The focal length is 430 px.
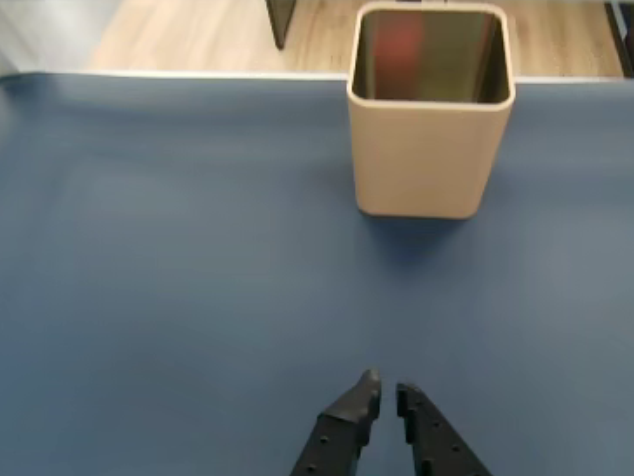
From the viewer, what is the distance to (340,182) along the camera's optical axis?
0.886ft

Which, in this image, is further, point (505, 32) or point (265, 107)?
point (265, 107)

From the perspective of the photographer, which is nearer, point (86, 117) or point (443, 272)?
point (443, 272)

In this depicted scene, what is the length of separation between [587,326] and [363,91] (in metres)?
0.17

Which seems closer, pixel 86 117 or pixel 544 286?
pixel 544 286

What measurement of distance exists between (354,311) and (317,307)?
0.066 feet

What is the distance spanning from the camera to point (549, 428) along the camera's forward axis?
0.598ft

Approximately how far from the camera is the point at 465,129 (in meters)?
0.20

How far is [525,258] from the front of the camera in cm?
22.9

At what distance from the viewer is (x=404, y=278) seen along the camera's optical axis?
23.2 centimetres

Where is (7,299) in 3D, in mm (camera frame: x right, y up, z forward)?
(-170, -36, 256)

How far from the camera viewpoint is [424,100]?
0.26 metres

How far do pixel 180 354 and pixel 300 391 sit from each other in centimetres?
6.7

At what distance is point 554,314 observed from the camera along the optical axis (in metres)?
0.21

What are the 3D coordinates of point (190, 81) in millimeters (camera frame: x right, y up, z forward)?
(-85, 106, 326)

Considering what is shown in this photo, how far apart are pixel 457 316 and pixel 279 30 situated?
1430 mm

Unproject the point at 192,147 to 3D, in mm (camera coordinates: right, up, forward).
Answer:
(-78, 56, 296)

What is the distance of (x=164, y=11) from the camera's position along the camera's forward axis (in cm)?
169.0

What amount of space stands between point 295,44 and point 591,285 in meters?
1.46

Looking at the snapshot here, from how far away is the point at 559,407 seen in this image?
187 mm

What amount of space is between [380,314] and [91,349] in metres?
0.15
